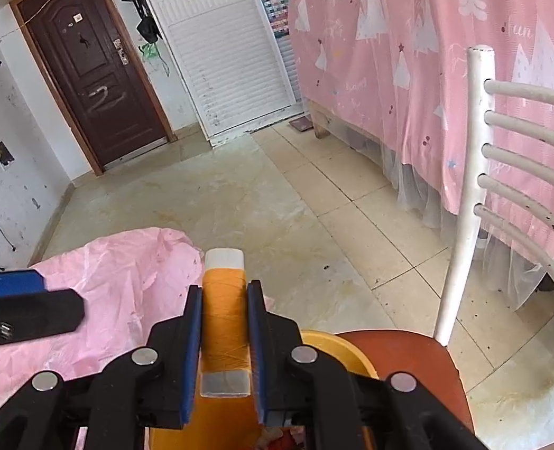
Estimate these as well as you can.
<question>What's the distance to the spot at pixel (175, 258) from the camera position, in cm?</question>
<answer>The camera is 31.4cm from the spot at pixel (175, 258).</answer>
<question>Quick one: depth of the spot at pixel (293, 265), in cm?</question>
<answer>That's 129.2cm.</answer>
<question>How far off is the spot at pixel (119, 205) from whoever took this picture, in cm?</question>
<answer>About 216.9cm.</answer>
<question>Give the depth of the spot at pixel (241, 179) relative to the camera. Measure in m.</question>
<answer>Maybe 1.953m.</answer>
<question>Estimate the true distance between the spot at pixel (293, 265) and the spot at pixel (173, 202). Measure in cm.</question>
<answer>My estimate is 103.8cm.</answer>
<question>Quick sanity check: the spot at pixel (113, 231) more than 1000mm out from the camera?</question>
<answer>yes</answer>
